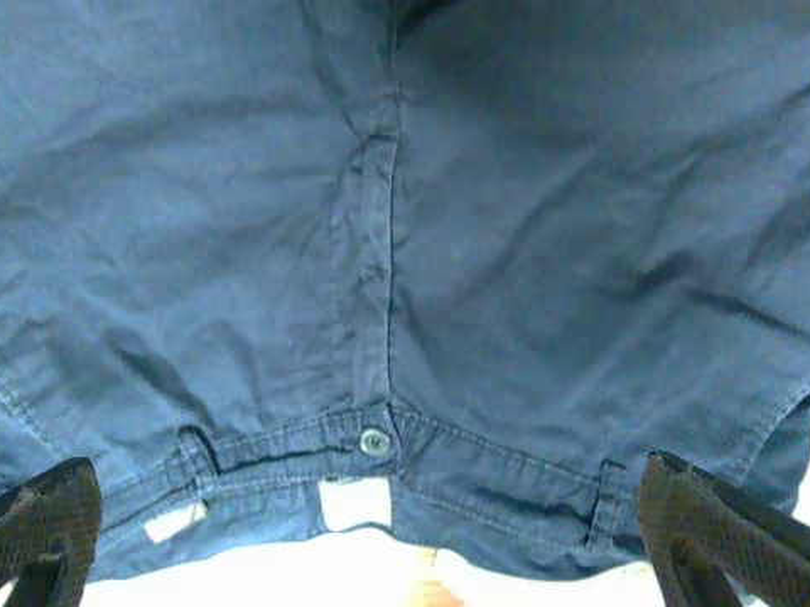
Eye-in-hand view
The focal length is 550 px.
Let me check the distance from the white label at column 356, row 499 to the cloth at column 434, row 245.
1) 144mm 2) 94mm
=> 1
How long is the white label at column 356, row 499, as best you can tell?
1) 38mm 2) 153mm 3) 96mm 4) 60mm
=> 1
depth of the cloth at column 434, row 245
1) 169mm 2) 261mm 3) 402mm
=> 2
